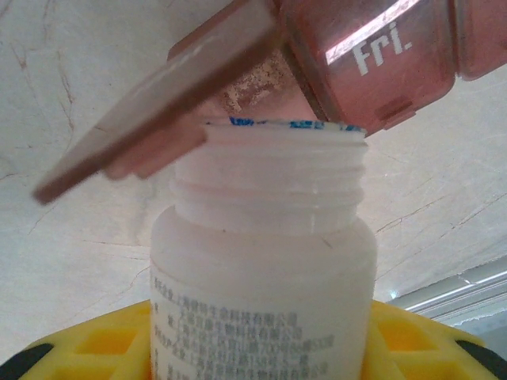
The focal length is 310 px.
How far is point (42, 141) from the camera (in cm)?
9.0
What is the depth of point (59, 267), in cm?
13.5
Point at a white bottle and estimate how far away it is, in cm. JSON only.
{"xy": [264, 252], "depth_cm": 5.4}
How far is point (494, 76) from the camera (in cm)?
9.6
